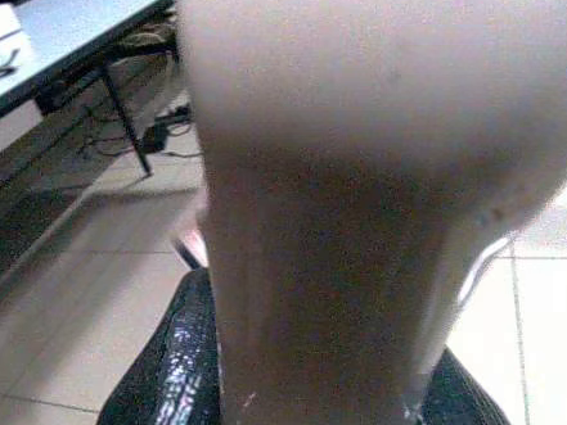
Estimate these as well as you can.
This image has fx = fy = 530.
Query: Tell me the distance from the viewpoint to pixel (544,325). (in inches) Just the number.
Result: 37.7
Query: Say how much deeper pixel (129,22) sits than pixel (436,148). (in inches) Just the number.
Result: 32.5
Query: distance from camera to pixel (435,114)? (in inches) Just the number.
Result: 2.1
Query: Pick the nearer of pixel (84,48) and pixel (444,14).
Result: pixel (444,14)
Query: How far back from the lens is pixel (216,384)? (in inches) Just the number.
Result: 2.3
